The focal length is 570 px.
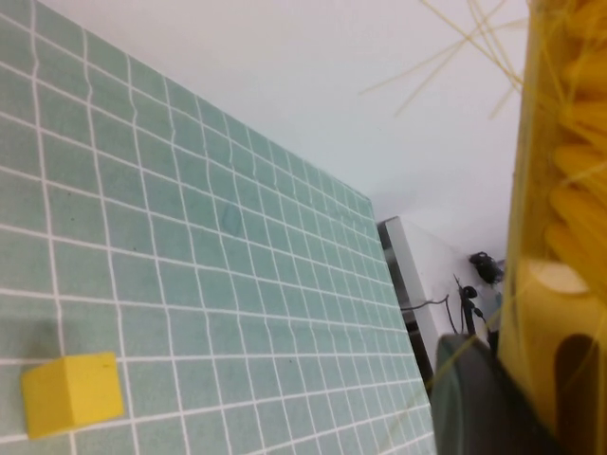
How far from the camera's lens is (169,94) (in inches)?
24.01

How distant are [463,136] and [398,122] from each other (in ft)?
0.429

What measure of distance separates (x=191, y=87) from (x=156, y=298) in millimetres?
262

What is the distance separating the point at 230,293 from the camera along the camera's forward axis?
1.839 ft

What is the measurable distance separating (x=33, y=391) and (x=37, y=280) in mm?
86

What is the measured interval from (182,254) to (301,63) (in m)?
0.256

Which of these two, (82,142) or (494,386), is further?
(82,142)

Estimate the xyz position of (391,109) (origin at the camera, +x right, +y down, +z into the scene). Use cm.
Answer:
(11.8, -16.5, 74.9)

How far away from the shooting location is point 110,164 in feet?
1.626

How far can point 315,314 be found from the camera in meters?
0.691

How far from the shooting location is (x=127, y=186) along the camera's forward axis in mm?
502

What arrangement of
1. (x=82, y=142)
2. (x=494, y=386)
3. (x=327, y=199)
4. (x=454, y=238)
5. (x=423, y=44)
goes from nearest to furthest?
(x=494, y=386) → (x=82, y=142) → (x=423, y=44) → (x=327, y=199) → (x=454, y=238)

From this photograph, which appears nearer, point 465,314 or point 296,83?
point 296,83

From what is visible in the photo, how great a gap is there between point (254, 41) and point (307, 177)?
0.940 feet

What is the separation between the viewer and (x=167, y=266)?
1.657ft

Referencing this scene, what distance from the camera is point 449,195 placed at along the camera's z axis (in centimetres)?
105.2

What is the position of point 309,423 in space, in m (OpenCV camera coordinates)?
(0.009, 0.191, 0.584)

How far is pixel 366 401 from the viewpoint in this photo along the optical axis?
0.715 m

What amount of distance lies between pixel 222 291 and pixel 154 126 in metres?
0.175

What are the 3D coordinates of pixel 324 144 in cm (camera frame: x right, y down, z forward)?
(3.3, -12.7, 79.5)

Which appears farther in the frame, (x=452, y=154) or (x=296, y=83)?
(x=452, y=154)

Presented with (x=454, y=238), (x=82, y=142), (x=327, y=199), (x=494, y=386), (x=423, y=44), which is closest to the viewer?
(x=494, y=386)

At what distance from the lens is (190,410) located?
456mm
